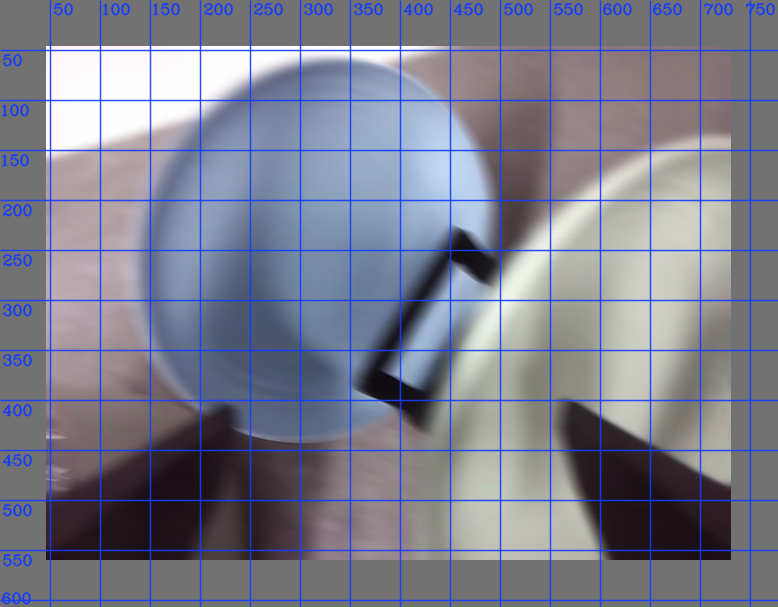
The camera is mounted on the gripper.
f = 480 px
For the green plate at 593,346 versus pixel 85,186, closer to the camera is the green plate at 593,346.
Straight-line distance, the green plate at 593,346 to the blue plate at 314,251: 0.157 m.
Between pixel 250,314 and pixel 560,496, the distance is 0.168 m.
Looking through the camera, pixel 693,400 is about 0.208 m away.
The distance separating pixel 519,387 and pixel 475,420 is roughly 0.022 m.
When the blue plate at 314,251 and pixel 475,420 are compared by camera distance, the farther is the blue plate at 314,251.
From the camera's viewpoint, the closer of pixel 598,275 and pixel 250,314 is pixel 598,275.
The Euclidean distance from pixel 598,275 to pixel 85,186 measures 0.695 m.
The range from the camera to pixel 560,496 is 0.172 m.
